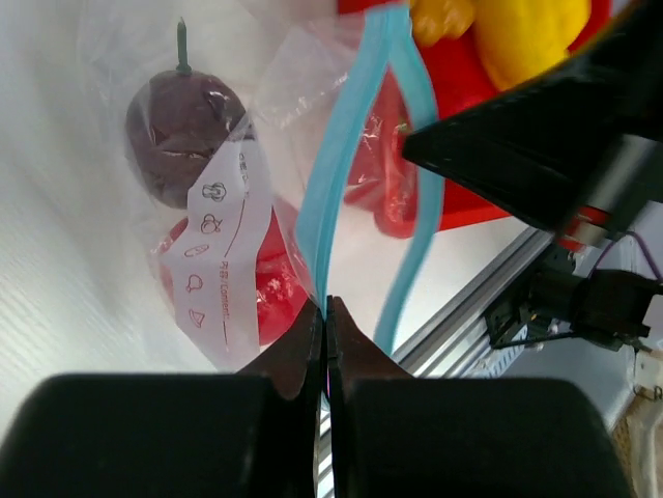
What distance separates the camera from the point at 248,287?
169 millimetres

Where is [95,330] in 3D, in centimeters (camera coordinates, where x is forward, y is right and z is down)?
(26.3, -15.6, 5.1)

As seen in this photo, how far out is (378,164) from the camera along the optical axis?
0.872 feet

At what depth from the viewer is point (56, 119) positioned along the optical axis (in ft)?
0.753

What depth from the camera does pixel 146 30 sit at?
24.5 cm

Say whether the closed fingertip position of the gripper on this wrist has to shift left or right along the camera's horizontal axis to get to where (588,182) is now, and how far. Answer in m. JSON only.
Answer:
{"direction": "right", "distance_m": 0.102}

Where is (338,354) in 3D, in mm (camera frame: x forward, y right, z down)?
(90, 1, 23)

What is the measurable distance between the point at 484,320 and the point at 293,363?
0.477 meters

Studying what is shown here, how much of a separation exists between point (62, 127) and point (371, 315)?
29.0 cm

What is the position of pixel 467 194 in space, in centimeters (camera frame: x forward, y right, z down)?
(38.0, 12.7, -5.5)

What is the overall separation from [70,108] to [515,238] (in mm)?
484

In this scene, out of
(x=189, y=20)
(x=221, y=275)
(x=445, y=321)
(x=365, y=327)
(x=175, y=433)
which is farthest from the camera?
(x=445, y=321)

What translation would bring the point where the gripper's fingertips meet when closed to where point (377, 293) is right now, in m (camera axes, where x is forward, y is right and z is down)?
(0.248, 0.046, 0.020)

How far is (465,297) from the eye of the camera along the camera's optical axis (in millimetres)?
484

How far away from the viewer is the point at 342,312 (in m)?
0.124

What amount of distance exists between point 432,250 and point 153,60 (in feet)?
1.005

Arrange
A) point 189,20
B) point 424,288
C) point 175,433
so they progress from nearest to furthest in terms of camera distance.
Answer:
point 175,433, point 189,20, point 424,288

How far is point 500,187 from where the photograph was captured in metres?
0.186

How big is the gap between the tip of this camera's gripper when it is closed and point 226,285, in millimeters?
48

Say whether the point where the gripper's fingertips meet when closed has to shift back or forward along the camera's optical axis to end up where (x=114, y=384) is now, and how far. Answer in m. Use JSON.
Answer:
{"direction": "back", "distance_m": 0.117}

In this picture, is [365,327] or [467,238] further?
[467,238]

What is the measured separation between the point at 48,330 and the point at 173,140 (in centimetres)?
14.6

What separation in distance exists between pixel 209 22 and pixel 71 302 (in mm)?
202

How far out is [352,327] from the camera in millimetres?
110

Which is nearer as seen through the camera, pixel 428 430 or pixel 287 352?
pixel 428 430

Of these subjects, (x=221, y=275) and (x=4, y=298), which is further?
(x=4, y=298)

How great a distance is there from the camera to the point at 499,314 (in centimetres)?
51.5
